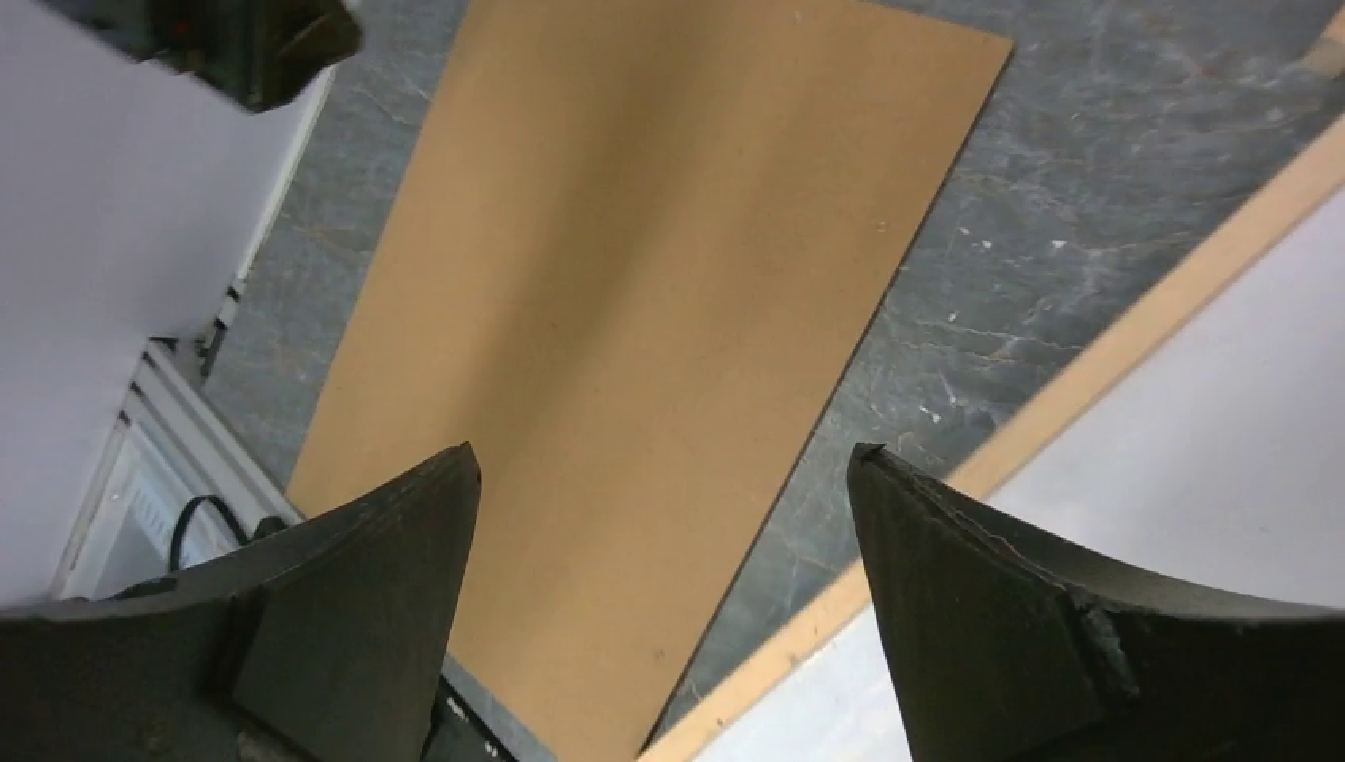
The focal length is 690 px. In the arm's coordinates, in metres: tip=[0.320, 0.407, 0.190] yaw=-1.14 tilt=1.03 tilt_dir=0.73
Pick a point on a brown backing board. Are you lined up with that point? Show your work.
Brown backing board: pixel (684, 157)
Going straight down, the gripper lands at: (837, 448)
Gap right in the picture ≈ -0.073 m
Gap up in the picture ≈ 0.145 m
Picture right, in the arm's axes = (cos(yaw), sin(yaw)) = (cos(-1.14), sin(-1.14)) = (0.418, -0.909)
Picture up, in the arm's axes = (-sin(yaw), cos(yaw)) = (0.909, 0.418)
Move = gap right × picture right + gap up × picture up = -0.073 × (0.418, -0.909) + 0.145 × (0.909, 0.418) = (0.101, 0.127) m
Goal = tip + move = (0.320, 0.407) + (0.101, 0.127) = (0.421, 0.534) m
Distance to move = √(0.101² + 0.127²) = 0.162 m
Lined up (within 0.02 m)? 0.162 ≥ 0.02, so no
